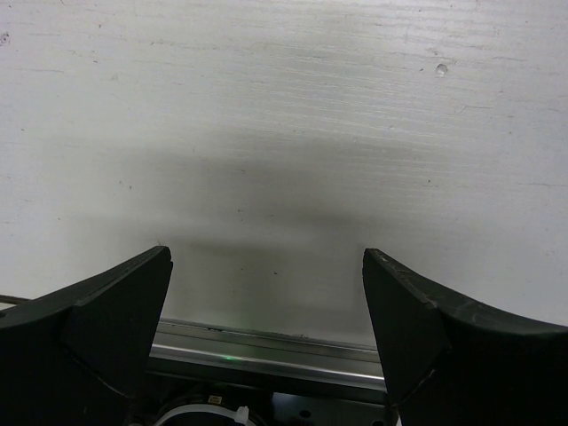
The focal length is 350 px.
[request] does the point at (338, 67) sit further than 30 cm away from the lens
[reply] no
[request] Estimate how far from the lens the point at (350, 50) is. Answer in cm. Number only.
[reply] 12.2
[request] Estimate depth: the point at (14, 250). Answer in cm. Number only.
[reply] 18.2
[request] Determine whether the point at (532, 141) is located at a distance greater than 20 cm from the camera.
[reply] no
[request] Find out if the point at (427, 361) is farther than 10 cm from the camera
[reply] no
[request] Depth to the point at (363, 90), please. Answer in cm. Number only.
[reply] 12.7
[request] How far away does the point at (486, 406) sit from the point where this was shot (cm)? Number only.
[reply] 6.5
[request] Checking: how far is the point at (427, 361) from the point at (363, 90) (cm)? Number only.
[reply] 9.2
